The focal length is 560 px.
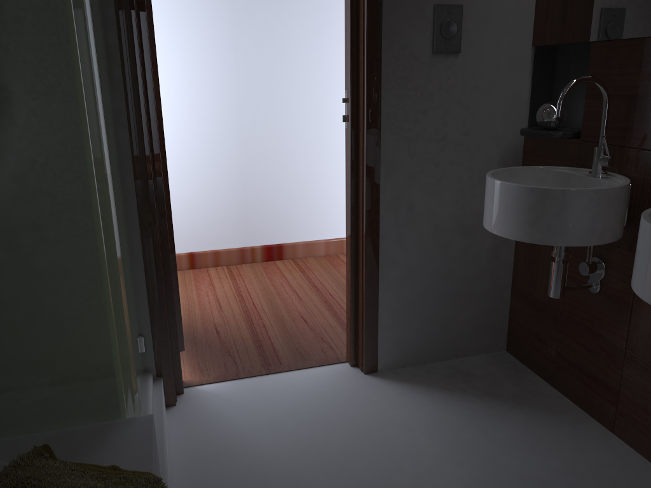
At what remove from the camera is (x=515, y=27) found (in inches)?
82.2

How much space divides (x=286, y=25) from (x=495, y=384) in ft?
7.76

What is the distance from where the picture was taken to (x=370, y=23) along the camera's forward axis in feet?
6.33

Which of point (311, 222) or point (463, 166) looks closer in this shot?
point (463, 166)

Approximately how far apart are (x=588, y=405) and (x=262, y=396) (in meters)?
1.19

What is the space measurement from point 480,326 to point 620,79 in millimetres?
1125

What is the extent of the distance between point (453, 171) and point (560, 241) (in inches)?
25.8

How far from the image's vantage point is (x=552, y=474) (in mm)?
1721

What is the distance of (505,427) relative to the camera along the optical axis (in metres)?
1.95

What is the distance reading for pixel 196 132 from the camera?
339 cm

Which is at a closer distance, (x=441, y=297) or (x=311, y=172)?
(x=441, y=297)

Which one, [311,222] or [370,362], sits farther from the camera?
[311,222]

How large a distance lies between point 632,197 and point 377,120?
869mm

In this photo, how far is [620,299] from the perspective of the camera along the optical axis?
5.97 feet

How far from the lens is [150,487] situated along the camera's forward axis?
1.01 meters

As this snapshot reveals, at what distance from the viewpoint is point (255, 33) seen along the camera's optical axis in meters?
3.34

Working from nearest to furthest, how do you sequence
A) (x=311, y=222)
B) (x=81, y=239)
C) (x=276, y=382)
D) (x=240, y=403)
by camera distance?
1. (x=81, y=239)
2. (x=240, y=403)
3. (x=276, y=382)
4. (x=311, y=222)

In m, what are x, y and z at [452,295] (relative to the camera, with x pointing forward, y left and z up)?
(2.33, -0.53, -0.21)

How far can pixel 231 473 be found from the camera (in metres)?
1.75

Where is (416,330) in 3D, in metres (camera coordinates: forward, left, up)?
(2.33, -0.38, -0.36)

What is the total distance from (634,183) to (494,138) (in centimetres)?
59

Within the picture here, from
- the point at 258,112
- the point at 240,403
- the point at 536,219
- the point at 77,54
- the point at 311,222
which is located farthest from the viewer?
the point at 311,222

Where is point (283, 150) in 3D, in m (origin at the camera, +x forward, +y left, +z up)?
(3.57, 0.26, 0.59)
